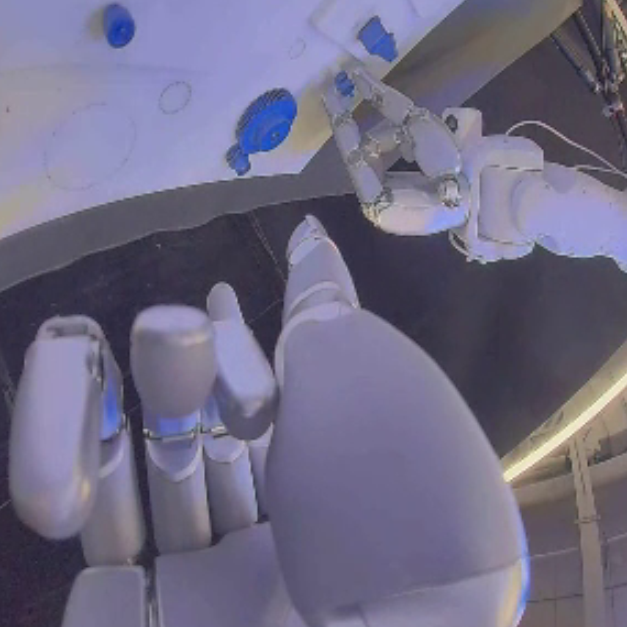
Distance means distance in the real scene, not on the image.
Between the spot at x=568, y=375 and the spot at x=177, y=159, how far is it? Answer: About 46.7 in.
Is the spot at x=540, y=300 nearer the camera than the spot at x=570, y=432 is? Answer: Yes.
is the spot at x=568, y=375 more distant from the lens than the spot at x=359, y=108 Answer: Yes.
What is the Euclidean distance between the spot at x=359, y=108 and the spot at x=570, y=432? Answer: About 76.5 in.
